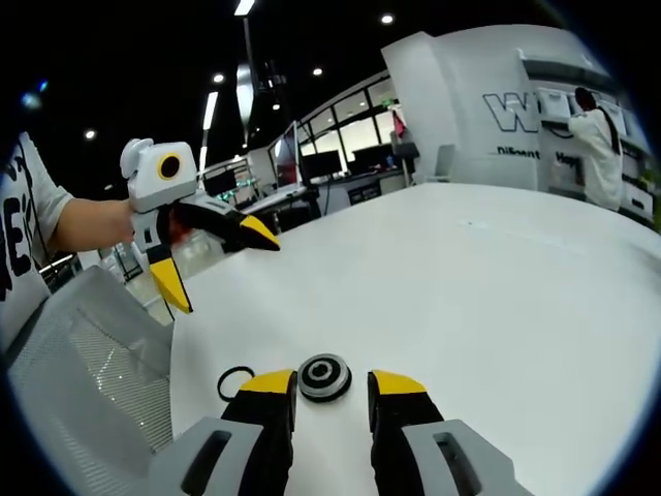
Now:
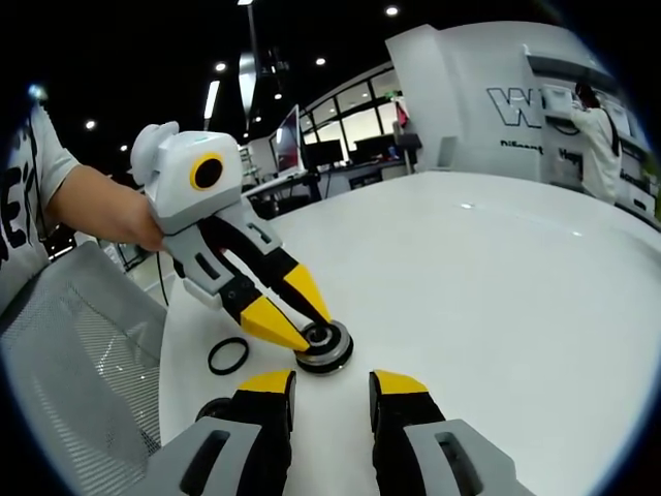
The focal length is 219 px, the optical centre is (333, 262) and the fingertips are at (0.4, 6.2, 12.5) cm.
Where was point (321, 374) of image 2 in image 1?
[322, 403]
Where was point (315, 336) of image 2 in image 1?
[317, 371]
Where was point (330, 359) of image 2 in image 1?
[330, 391]
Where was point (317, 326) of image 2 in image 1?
[319, 360]
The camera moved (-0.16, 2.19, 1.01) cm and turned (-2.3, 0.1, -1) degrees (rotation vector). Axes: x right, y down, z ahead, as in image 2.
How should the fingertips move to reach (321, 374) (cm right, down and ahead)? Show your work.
In image 1: (322, 403)
Lens distortion: too large to triangulate
Depth by eye ≈ 14.0 cm
Right of the camera ≈ -0.8 cm
Down from the camera ≈ 7.9 cm
Offset = (right, down, depth) − fingertips = (-0.8, 7.9, 14.0) − (0.4, 6.2, 12.5) = (-1.2, 1.7, 1.5) cm
Is that point where the fingertips would close? maybe
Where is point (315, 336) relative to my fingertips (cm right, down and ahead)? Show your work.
In image 1: (317, 371)
Lens distortion: too large to triangulate
Depth by eye ≈ 14.9 cm
Right of the camera ≈ -1.2 cm
Down from the camera ≈ 5.2 cm
Offset = (right, down, depth) − fingertips = (-1.2, 5.2, 14.9) − (0.4, 6.2, 12.5) = (-1.6, -1.0, 2.4) cm
Is that point where the fingertips would close? no
